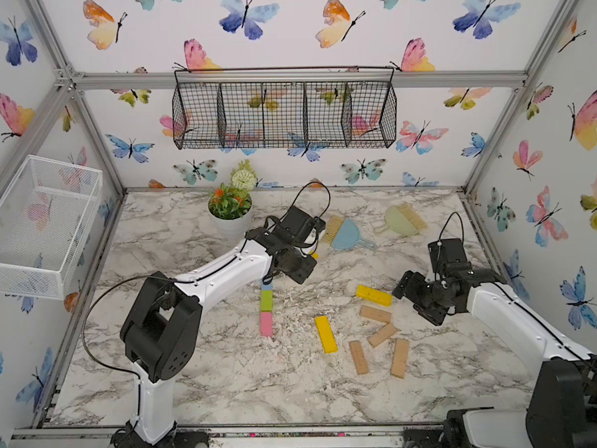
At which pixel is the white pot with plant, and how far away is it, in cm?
(229, 204), 97.2 cm
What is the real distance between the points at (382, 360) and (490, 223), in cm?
61.2
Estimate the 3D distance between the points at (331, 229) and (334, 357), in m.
0.389
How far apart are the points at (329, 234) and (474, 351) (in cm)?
47.4
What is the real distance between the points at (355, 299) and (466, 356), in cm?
28.8
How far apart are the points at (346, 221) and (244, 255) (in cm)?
59.6
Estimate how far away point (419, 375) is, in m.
0.855
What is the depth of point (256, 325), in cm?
93.1
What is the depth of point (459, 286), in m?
0.632
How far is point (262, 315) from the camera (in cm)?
94.3
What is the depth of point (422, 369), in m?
0.865
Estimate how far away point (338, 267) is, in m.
1.043
